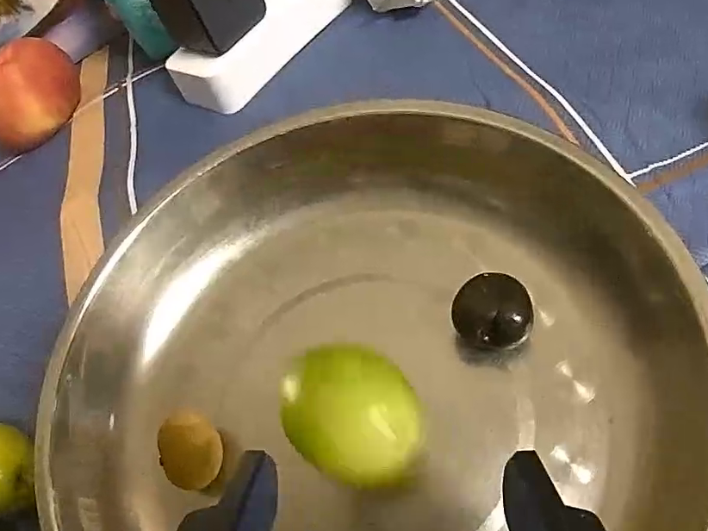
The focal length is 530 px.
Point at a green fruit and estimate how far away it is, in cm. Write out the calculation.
Pixel: (352, 414)
Opposite edges: (283, 377), (418, 447)
Span in pixels = √((418 − 283)² + (447 − 377)²) = 152 px
Physical span ≈ 4.5 cm
Depth = focal length × physical span ÷ span in pixels = 530 × 4.5 ÷ 152 = 15.7 cm
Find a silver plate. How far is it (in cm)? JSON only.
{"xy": [347, 223], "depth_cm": 20.7}
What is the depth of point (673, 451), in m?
0.141
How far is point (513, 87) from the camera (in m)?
0.228
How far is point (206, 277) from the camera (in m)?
0.207
